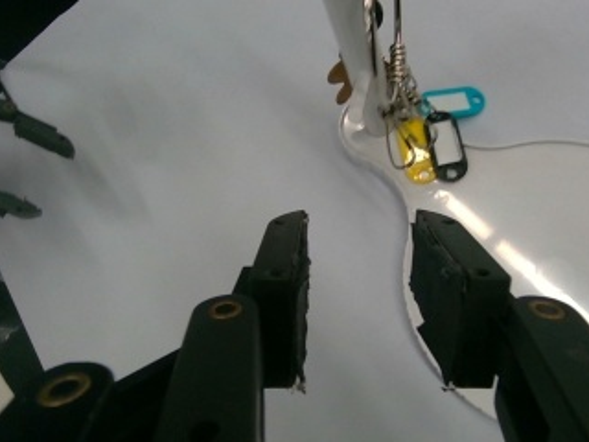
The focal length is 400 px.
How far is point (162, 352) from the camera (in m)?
0.289
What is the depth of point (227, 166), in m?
0.314
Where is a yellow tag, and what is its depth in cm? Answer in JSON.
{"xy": [420, 174], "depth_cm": 25.9}
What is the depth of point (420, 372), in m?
0.241
